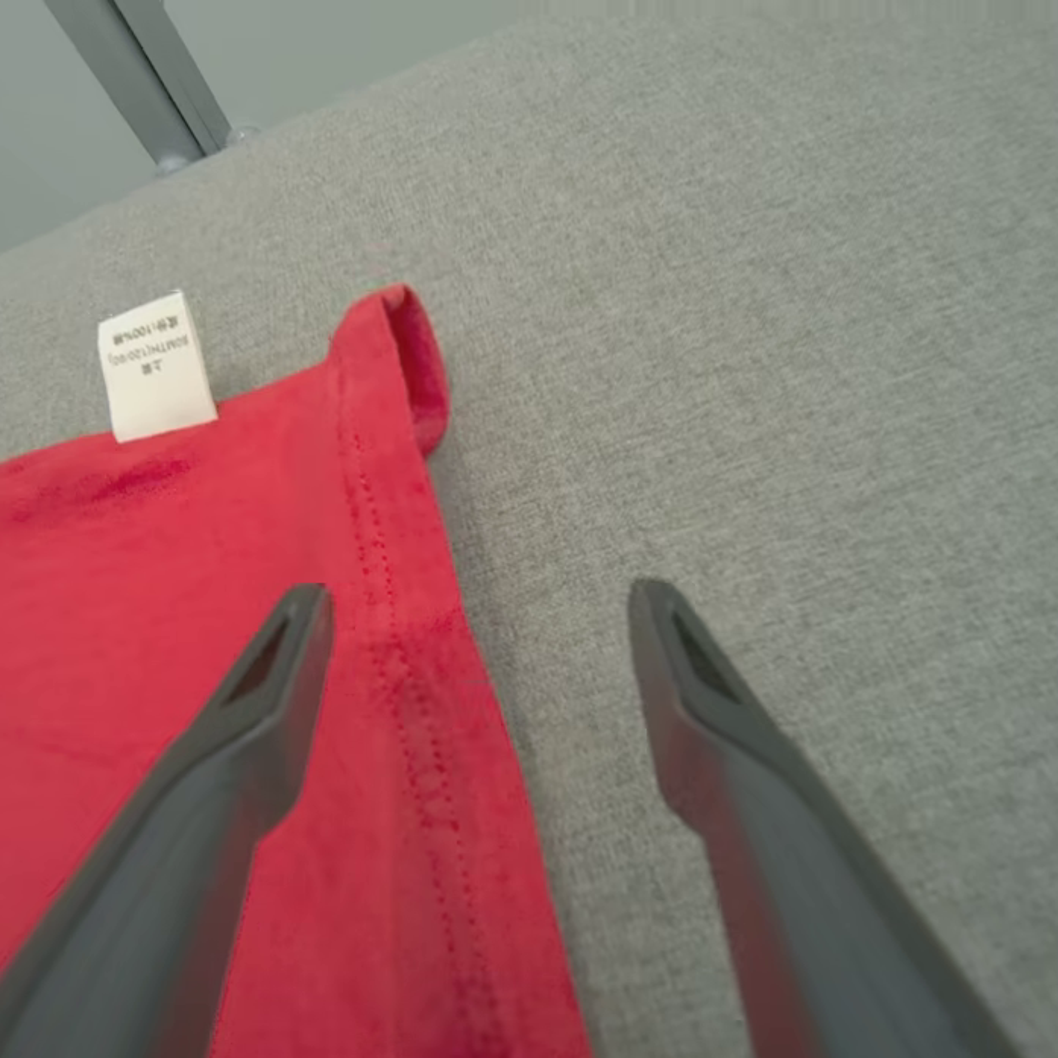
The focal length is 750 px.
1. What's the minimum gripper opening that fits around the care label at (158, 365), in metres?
Approx. 0.026 m
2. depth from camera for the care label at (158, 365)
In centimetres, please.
Approx. 18.5 cm
